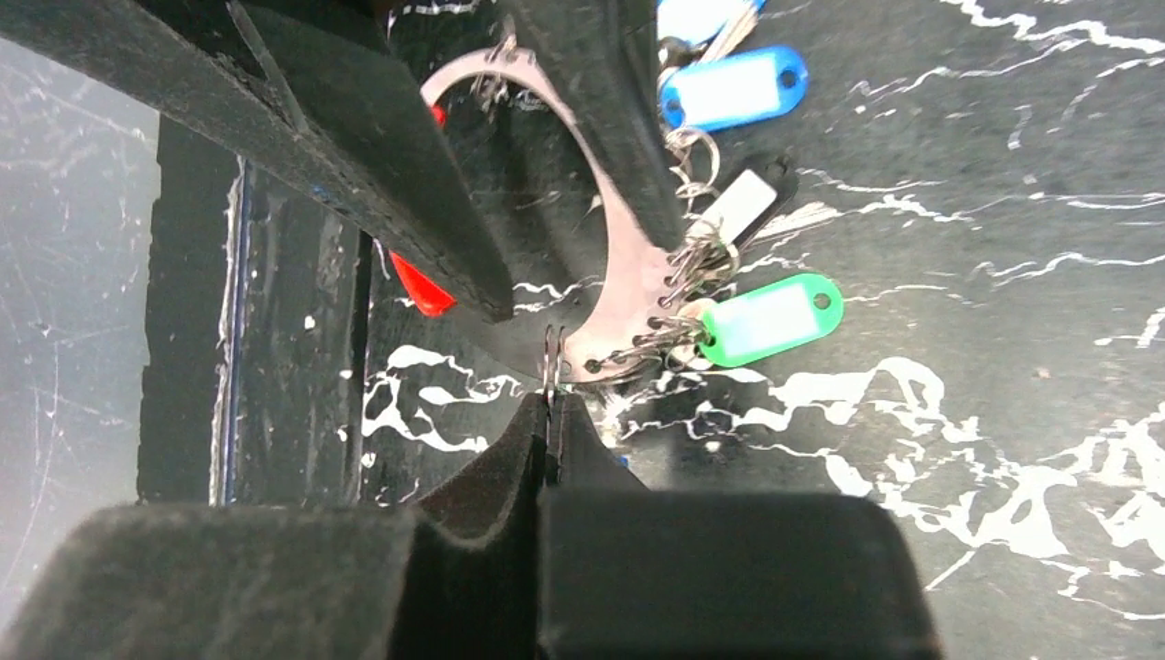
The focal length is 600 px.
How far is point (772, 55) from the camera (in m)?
0.197
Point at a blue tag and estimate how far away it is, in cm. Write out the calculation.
Pixel: (730, 92)
Edges: (727, 58), (743, 125)
Apparent size = √((743 - 727)² + (125 - 58)²) = 69 px
Physical size ≈ 2.3 cm
Distance from the camera = focal length · physical size / apparent size = 600 · 2.3 / 69 = 20.0 cm
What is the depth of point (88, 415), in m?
0.300
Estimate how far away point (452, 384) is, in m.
0.239
